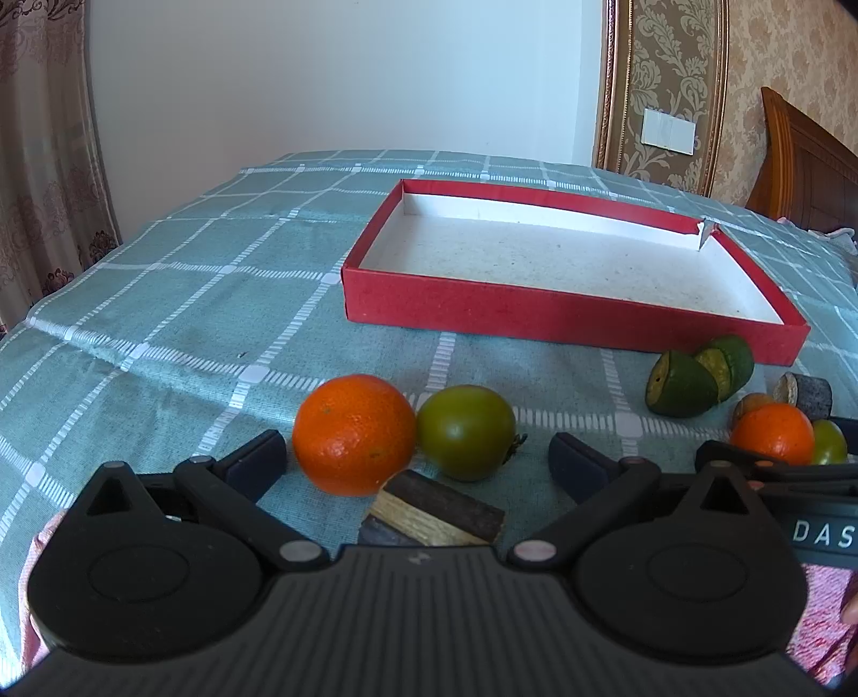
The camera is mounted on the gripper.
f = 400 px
gripper aperture needed for the round green fruit @ (466, 424) (cm)?
~3.5 centimetres
What's the distance to the round orange fruit @ (355, 427) from the camera position (cm)?
~12.2 centimetres
As seen in the photo, which lies farther from the camera: the shallow red box @ (466, 257) or the round green fruit @ (466, 424)?
the shallow red box
